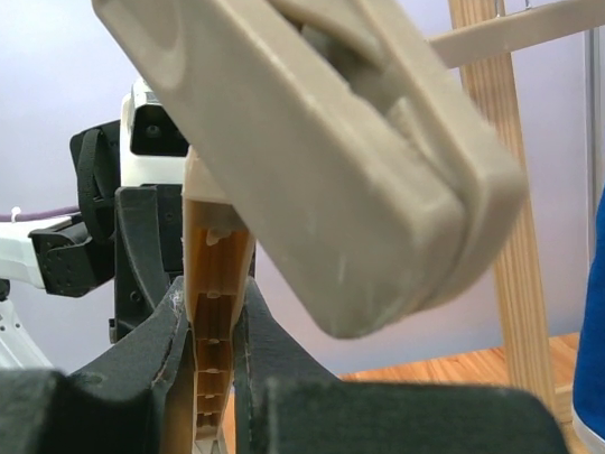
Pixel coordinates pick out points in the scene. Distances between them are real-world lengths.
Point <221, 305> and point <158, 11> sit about 65 mm from each other.
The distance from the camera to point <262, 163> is 68 mm.
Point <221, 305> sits 110 mm from the camera.
